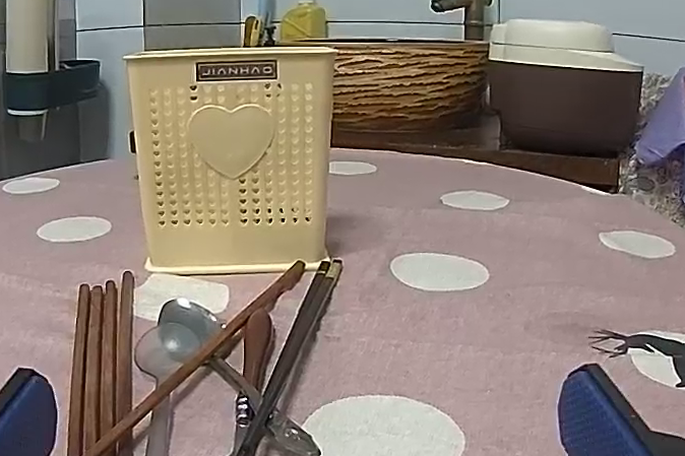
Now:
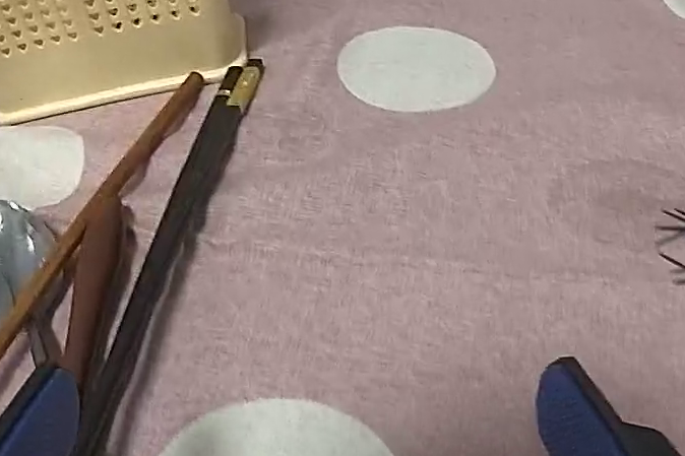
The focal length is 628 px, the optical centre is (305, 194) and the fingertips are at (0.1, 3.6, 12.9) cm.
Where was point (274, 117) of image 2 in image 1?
[353, 289]
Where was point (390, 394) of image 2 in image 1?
[441, 396]
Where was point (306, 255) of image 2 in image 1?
[384, 344]
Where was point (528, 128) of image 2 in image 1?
[511, 298]
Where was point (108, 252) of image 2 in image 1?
[264, 332]
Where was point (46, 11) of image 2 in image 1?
[212, 201]
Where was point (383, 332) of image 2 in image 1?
[433, 374]
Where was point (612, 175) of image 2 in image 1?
[561, 318]
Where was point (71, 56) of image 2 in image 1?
[219, 236]
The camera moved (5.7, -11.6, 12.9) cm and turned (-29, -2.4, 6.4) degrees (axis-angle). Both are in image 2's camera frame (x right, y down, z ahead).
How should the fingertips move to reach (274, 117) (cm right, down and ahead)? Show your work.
In image 1: (353, 289)
Lens distortion: small
Without the rotation = (353, 289) rotated by (29, 2.4, -6.4) degrees = (376, -47)
Shift in y = -47 - 117 = -164 px
Pixels from centre = -47 - 194 = -241 px
Depth = (focal length * move down - pixels from centre * move ahead) / shift = (628 * (-11.6) - (-241) * 12.9) / (-164) = (-7284.8 - (-3108.9)) / (-164) = -4175.9 / (-164) = 25.5 cm
Right of the camera = (x - centre x) * depth / focal length = (274 - 305) * 25.5 / 628 = -1.3 cm
Down from the camera = (y - centre y) * depth / focal length = (117 - 194) * 25.5 / 628 = -3.1 cm
From the fingertips = (right, down, depth) - fingertips = (-1.3, -3.1, 25.5) - (0.1, 3.6, 12.9) = (-1.4, -6.7, 12.6) cm
Is that point where the fingertips would close? no
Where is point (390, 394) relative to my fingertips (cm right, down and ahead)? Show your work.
In image 1: (441, 396)
Lens distortion: small
Without the rotation = (441, 396) rotated by (29, 2.4, -6.4) degrees = (469, 53)
Shift in y = 53 - 394 = -341 px
Pixels from centre = 53 - 194 = -141 px
Depth = (focal length * move down - pixels from centre * move ahead) / shift = (628 * (-11.6) - (-141) * 12.9) / (-341) = (-7284.8 - (-1818.9)) / (-341) = -5465.9 / (-341) = 16.0 cm
Right of the camera ~ 2.3 cm
Down from the camera ~ 5.3 cm
From the fingertips = (right, down, depth) - fingertips = (2.3, 5.3, 16.0) - (0.1, 3.6, 12.9) = (2.2, 1.7, 3.1) cm
Is that point where the fingertips would close? no
